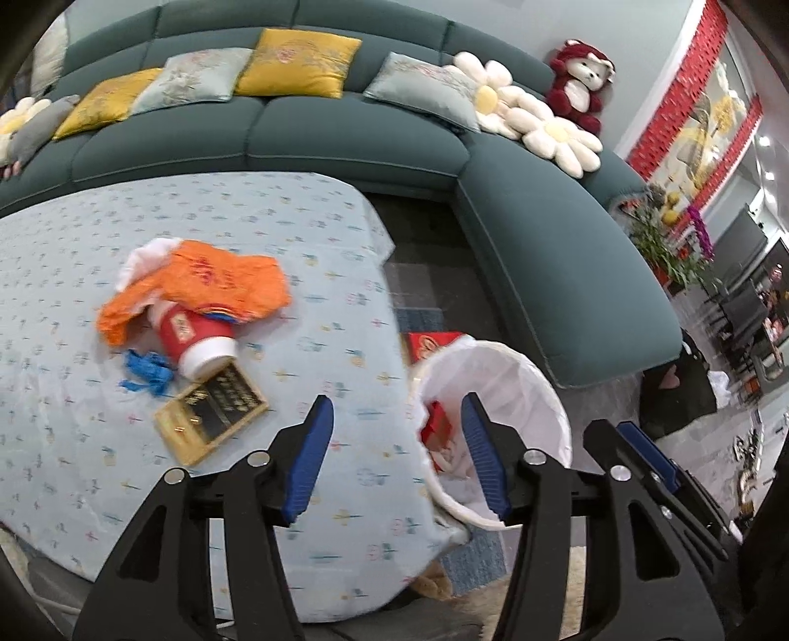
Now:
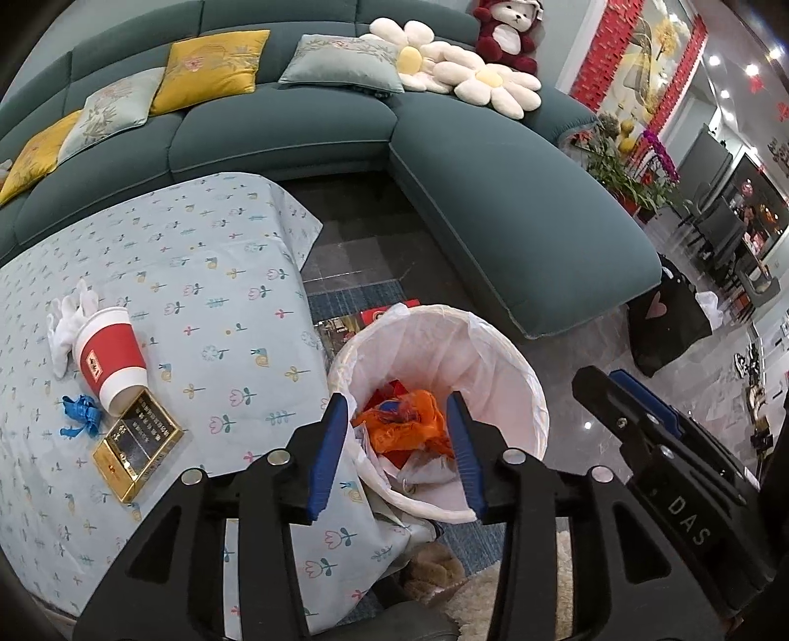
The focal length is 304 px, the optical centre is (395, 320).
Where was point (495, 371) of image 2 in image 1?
[532, 409]
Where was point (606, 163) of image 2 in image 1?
[648, 233]
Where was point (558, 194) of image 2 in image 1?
[604, 259]
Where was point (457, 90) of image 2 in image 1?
[526, 139]
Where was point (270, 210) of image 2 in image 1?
[365, 223]
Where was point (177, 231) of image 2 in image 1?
[273, 220]
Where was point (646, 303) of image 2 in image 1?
[660, 374]
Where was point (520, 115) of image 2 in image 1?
[579, 174]
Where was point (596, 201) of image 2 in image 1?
[635, 271]
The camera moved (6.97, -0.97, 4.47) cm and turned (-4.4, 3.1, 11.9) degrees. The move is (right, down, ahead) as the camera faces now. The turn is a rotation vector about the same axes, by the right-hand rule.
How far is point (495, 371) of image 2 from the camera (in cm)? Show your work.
Same point in image 1: (532, 409)
Lens distortion: too large to triangulate
Estimated depth ~ 38.3 cm
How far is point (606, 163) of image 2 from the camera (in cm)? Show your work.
Same point in image 1: (648, 233)
Lens distortion: too large to triangulate
Estimated depth ~ 122.2 cm
